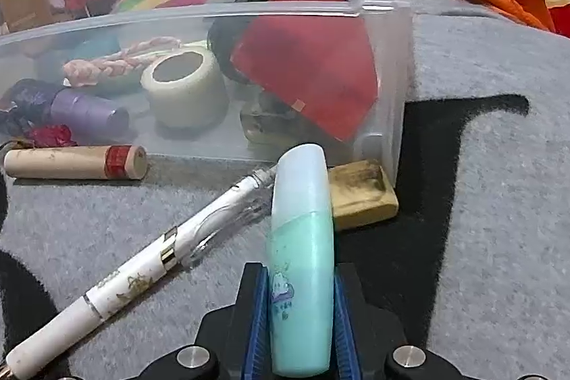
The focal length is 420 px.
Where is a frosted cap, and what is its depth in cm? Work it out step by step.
Pixel: (300, 191)
Edges: (274, 188), (328, 182)
Span in the image = sqrt((328 - 274)^2 + (188 - 182)^2) = 54 px
Real span: about 1.7 cm
Distance = focal length * real span / span in the image = 420 * 1.7 / 54 = 13.2 cm
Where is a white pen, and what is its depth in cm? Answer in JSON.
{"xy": [184, 243], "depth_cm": 14.0}
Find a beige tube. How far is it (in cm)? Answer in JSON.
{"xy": [22, 2], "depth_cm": 21.9}
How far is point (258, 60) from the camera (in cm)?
13.5
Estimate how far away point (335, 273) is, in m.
0.113
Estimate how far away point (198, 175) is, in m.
0.175
